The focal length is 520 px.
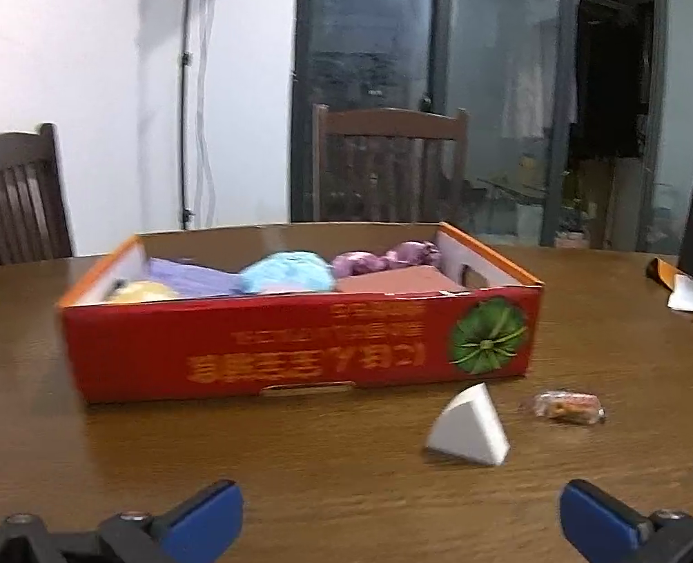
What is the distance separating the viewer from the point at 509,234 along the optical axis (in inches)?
92.39

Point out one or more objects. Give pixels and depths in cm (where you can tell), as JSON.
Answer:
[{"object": "yellow plush", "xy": [144, 292]}, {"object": "wrapped snack", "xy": [565, 408], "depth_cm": 30.0}, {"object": "blue plush", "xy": [287, 273], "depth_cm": 47.3}, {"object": "white wedge-shaped block", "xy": [470, 428], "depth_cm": 26.2}, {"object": "purple cloth", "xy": [192, 280], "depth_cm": 46.5}, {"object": "red cardboard box", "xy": [296, 347], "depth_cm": 32.3}]

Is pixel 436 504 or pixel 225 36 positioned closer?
pixel 436 504

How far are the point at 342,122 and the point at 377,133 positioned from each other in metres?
0.094

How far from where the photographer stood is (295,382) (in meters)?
0.332

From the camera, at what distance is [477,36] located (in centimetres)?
201.5

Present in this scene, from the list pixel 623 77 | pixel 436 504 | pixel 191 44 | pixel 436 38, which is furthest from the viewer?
pixel 623 77

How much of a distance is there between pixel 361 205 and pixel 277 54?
0.780 metres

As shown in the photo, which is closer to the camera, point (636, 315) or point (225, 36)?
point (636, 315)

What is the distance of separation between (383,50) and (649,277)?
5.555 ft

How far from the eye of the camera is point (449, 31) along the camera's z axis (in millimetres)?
1943

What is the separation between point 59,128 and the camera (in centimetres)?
116.9

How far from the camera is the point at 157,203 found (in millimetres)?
1940

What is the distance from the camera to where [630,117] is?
279.2 centimetres

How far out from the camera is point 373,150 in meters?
1.480

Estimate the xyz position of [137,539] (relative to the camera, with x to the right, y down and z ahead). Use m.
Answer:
(-0.040, 0.045, 0.081)

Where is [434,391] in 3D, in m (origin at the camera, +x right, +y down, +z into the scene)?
(0.059, 0.074, 0.340)

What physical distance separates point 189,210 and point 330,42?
879 millimetres
